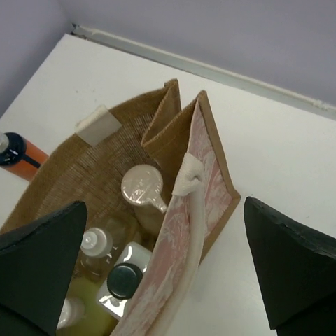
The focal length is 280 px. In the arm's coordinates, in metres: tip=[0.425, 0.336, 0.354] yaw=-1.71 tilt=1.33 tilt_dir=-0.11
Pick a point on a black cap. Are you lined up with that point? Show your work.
Black cap: at (122, 280)
Where the gripper would land if it went straight down: (197, 269)
Offset right in the image ≈ -0.065 m
Offset up in the image ≈ -0.027 m
Image right, in the arm's axes = (cos(yaw), sin(yaw)) = (cos(-1.71), sin(-1.71)) = (-0.139, -0.990)
Image up, in the arm's axes = (-sin(yaw), cos(yaw)) = (0.990, -0.139)
Move = offset right × image right + offset up × image up = -0.065 × (-0.139, -0.990) + (-0.027) × (0.990, -0.139) = (-0.018, 0.068) m
Target = tip + move = (0.425, 0.336) + (-0.018, 0.068) = (0.407, 0.404) m
Length of the move = √((-0.018)² + 0.068²) = 0.070 m
Lined up (within 0.02 m)? 0.070 ≥ 0.02, so no
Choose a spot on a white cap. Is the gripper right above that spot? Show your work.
White cap: at (93, 242)
Where the gripper would land if it went straight down: (197, 269)
Offset right in the image ≈ -0.095 m
Offset up in the image ≈ 0.009 m
Image right, in the arm's axes = (cos(yaw), sin(yaw)) = (cos(-1.71), sin(-1.71)) = (-0.139, -0.990)
Image up, in the arm's axes = (-sin(yaw), cos(yaw)) = (0.990, -0.139)
Move = offset right × image right + offset up × image up = -0.095 × (-0.139, -0.990) + 0.009 × (0.990, -0.139) = (0.022, 0.093) m
Target = tip + move = (0.425, 0.336) + (0.022, 0.093) = (0.447, 0.429) m
Length of the move = √(0.022² + 0.093²) = 0.096 m
Lined up (within 0.02 m)? 0.096 ≥ 0.02, so no
